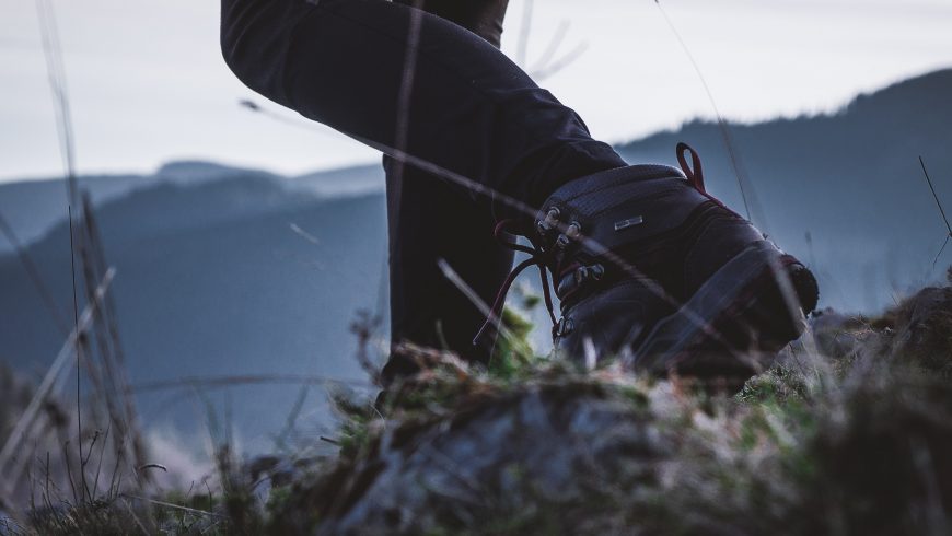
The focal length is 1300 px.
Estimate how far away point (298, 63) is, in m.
1.050
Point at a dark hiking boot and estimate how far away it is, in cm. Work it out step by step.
Pixel: (666, 274)
Edges: (535, 221), (802, 330)
Apparent size = √((802 − 535)² + (330 − 221)²) = 288 px
Actual size ≈ 22.0 cm
Depth = focal length × actual size / apparent size = 1300 × 22.0 / 288 = 99.3 cm
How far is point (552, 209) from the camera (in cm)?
101.3
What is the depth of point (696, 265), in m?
0.992
